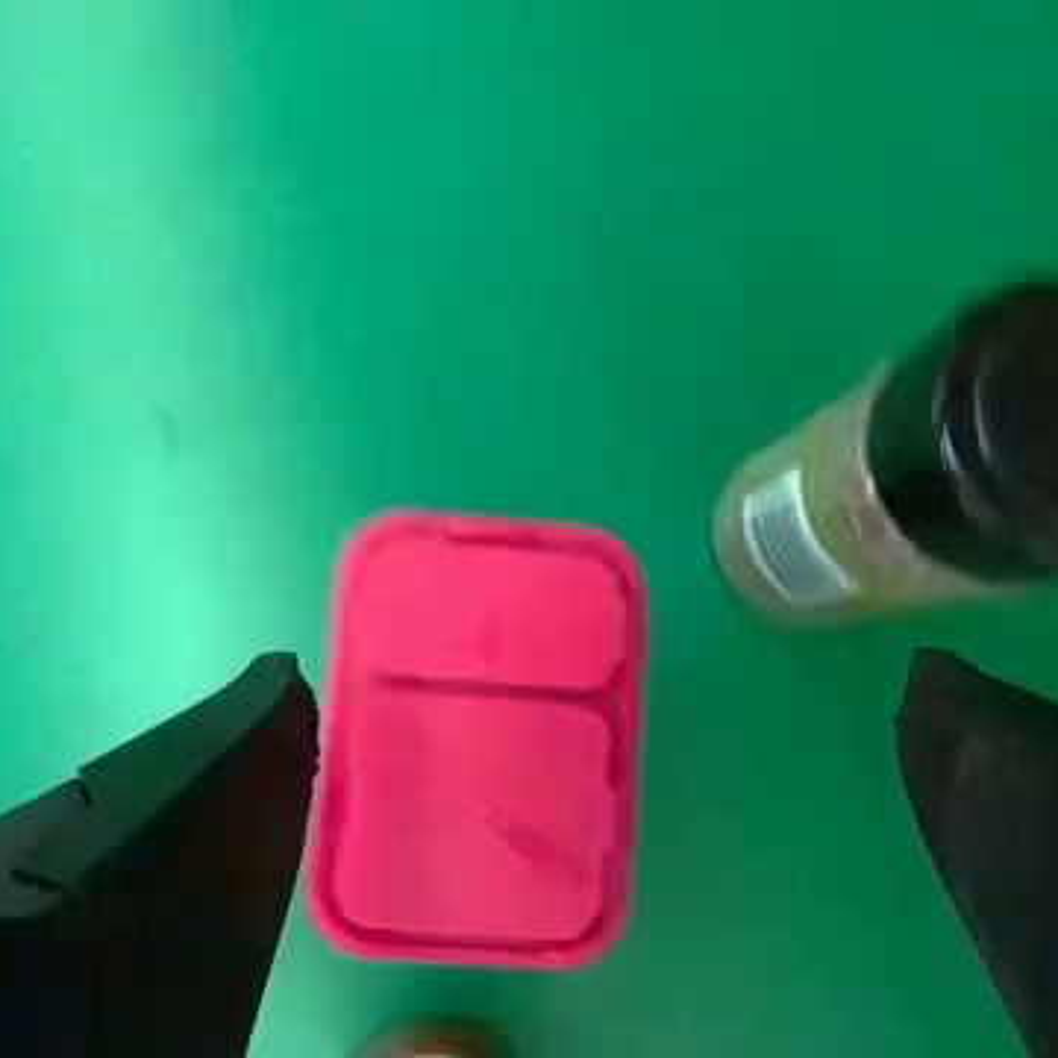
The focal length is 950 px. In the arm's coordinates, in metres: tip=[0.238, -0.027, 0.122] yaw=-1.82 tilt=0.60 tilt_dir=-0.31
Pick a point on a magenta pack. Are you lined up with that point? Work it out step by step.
Magenta pack: at (471, 733)
Where the gripper would land if it went straight down: (578, 722)
Error right in the image ≈ -0.015 m
Error up in the image ≈ -0.002 m
Image right, in the arm's axes = (cos(yaw), sin(yaw)) = (cos(-1.82), sin(-1.82)) = (-0.247, -0.969)
Image up, in the arm's axes = (-sin(yaw), cos(yaw)) = (0.969, -0.247)
Move = error right * image right + error up * image up = -0.015 * (-0.247, -0.969) + (-0.002) * (0.969, -0.247) = (0.002, 0.015) m
Target = tip + move = (0.238, -0.027) + (0.002, 0.015) = (0.240, -0.012) m
Distance to move = sqrt(0.002^2 + 0.015^2) = 0.015 m
Lined up (within 0.02 m)? 0.015 < 0.02, so yes
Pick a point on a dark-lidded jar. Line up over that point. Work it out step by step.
Dark-lidded jar: at (980, 442)
Where the gripper would land if it went straight down: (578, 722)
Error right in the image ≈ 0.056 m
Error up in the image ≈ 0.038 m
Image right, in the arm's axes = (cos(yaw), sin(yaw)) = (cos(-1.82), sin(-1.82)) = (-0.247, -0.969)
Image up, in the arm's axes = (-sin(yaw), cos(yaw)) = (0.969, -0.247)
Move = error right * image right + error up * image up = 0.056 * (-0.247, -0.969) + 0.038 * (0.969, -0.247) = (0.023, -0.064) m
Target = tip + move = (0.238, -0.027) + (0.023, -0.064) = (0.261, -0.091) m
Distance to move = sqrt(0.023^2 + (-0.064)^2) = 0.068 m
Lined up before moving (within 0.02 m)? 0.068 >= 0.02, so no
